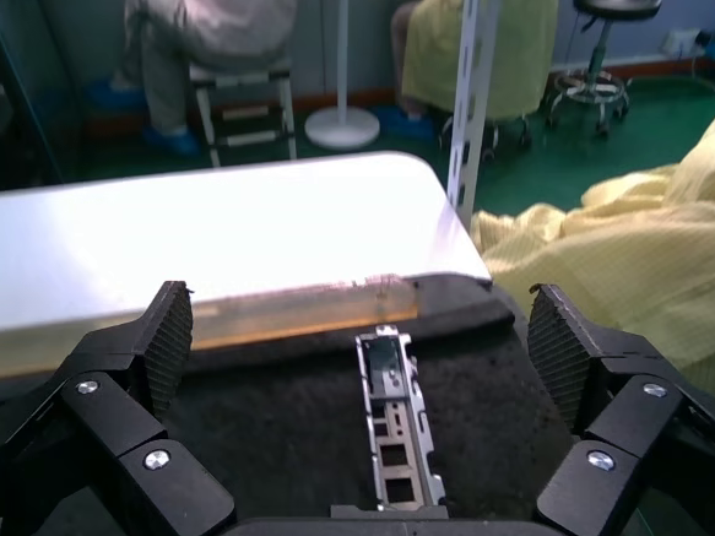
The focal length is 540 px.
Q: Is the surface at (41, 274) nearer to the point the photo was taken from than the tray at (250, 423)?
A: No
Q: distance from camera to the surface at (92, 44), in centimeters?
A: About 208.3 cm
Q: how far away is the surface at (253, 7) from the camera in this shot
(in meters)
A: About 1.686 m
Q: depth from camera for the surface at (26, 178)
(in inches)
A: About 66.3 in
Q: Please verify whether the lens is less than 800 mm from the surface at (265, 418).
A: Yes
